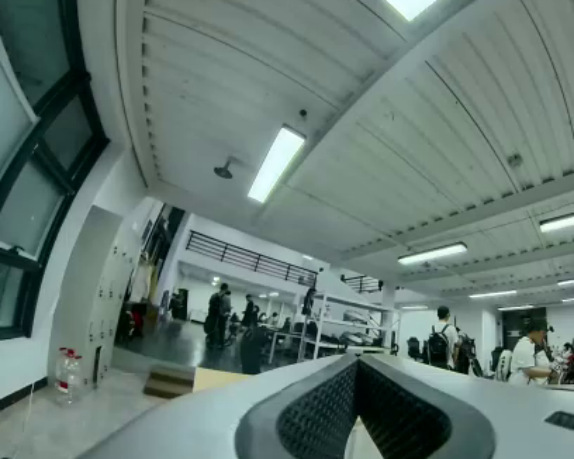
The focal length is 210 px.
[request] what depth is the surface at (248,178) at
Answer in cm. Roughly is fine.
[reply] 277
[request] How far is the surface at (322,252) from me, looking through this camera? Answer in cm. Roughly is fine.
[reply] 409
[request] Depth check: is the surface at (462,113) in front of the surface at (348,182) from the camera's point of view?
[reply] Yes.
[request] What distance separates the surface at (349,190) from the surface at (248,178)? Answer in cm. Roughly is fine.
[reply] 127
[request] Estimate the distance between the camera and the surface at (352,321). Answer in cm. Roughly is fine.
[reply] 351
